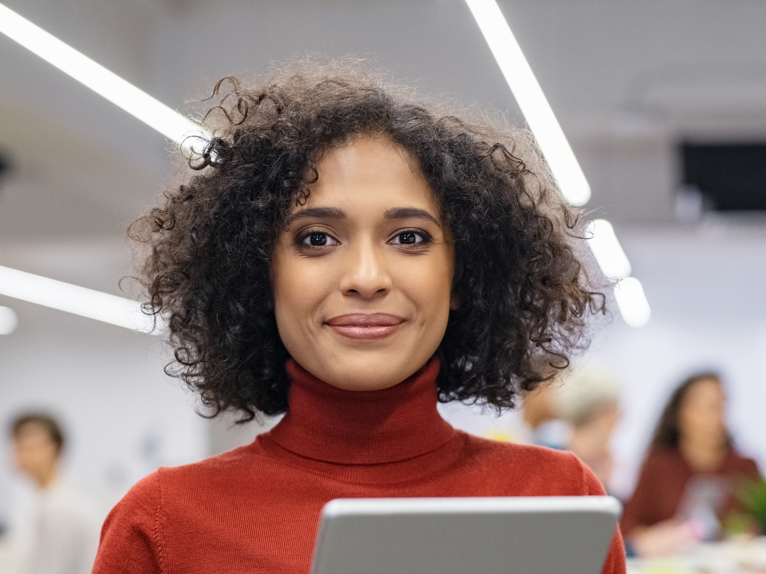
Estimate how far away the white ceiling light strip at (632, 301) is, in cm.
818.8
